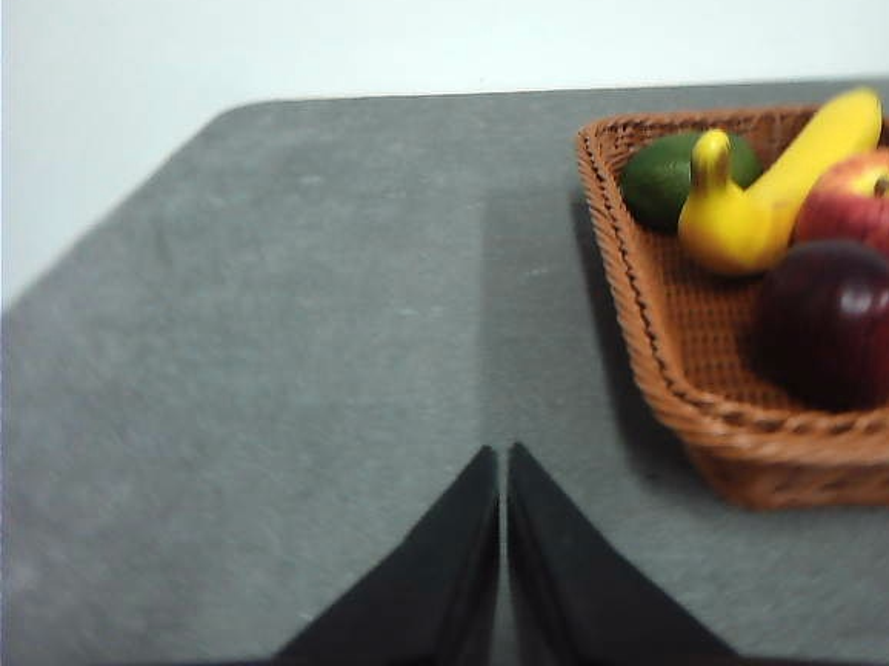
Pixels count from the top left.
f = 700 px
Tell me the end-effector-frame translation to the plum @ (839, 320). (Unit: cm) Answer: 12.5 centimetres to the right; 2.9 centimetres down; 13.9 centimetres forward.
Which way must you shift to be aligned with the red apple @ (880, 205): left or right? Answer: Right.
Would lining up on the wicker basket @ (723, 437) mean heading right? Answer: Yes.
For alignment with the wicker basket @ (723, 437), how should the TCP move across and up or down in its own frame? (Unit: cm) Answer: 6.5 centimetres to the right; 4.1 centimetres down.
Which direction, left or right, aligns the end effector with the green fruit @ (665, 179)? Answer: Right.
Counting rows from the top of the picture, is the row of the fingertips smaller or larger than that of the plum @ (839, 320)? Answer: Larger.
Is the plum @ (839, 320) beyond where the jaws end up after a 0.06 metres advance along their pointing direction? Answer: Yes.
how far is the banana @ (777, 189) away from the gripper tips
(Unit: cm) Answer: 28.6 centimetres.
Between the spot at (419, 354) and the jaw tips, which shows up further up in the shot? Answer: The spot at (419, 354).
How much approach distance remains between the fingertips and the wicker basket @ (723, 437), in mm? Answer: 76 millimetres.
